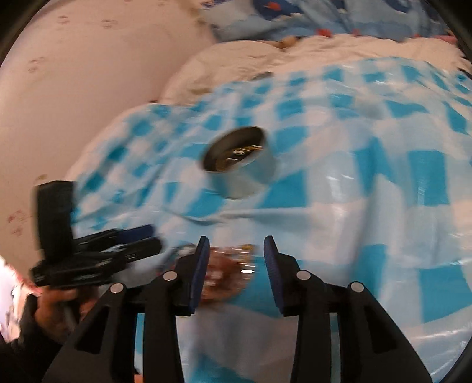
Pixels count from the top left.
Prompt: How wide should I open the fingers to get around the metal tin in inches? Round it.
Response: 3 inches

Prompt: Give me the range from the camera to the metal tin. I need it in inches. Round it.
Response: 8 inches

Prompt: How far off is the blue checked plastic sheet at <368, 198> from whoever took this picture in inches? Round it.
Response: 5 inches

